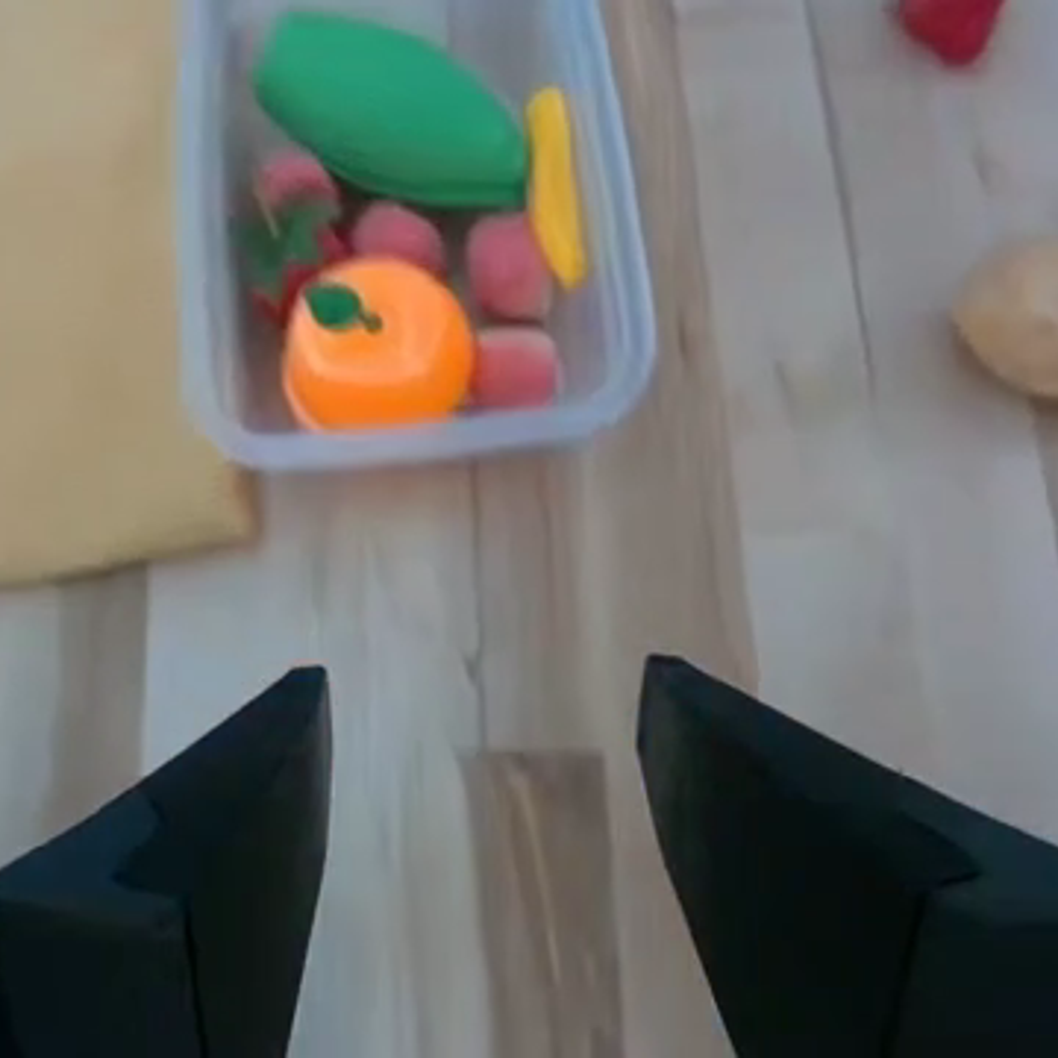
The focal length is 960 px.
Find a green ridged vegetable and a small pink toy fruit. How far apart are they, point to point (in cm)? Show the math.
Green ridged vegetable: pixel (377, 104), depth: about 27.9 cm
Small pink toy fruit: pixel (509, 277), depth: about 28.0 cm
Offset across the image: about 6.4 cm
Depth offset = 28.0 - 27.9 = 0.1 cm
Distance = sqrt(offset across the image^2 + depth offset^2) = sqrt(6.4^2 + 0.1^2) = 6.4 cm
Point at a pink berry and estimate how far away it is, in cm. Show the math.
Position in the image: (515, 351)
Opposite edges: (477, 368), (559, 368)
Apparent size = 559 - 477 = 82 px
Actual size: about 2.3 cm
Distance = focal length * actual size / apparent size = 960 * 2.3 / 82 = 26.9 cm
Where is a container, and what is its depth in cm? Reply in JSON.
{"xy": [530, 42], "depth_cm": 33.2}
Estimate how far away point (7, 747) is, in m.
0.278
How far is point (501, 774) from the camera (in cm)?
26.4
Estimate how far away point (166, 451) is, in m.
0.279
